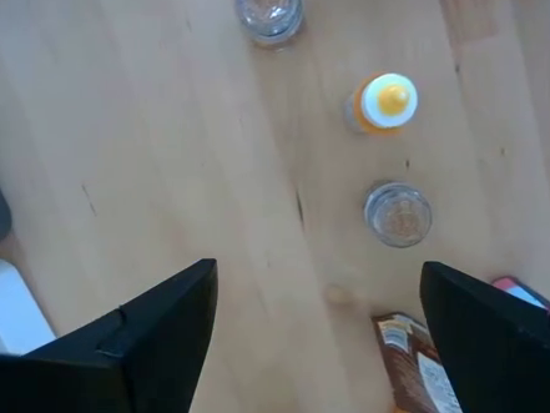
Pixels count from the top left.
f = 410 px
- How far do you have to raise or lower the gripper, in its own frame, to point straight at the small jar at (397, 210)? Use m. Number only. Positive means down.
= 0.033
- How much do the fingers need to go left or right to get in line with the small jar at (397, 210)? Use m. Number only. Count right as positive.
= 0.063
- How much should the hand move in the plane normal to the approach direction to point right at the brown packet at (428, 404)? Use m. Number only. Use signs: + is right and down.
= 0.073, 0.126
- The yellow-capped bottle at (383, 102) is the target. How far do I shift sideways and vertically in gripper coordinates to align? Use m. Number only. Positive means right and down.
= 0.041, -0.035
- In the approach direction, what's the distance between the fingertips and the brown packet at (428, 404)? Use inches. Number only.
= 3.1
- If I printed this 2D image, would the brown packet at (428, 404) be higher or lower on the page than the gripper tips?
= lower
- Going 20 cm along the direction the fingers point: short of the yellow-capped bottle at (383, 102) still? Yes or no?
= no
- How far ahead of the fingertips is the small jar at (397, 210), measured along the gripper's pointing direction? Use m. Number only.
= 0.142
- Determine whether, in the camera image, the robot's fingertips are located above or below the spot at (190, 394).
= above
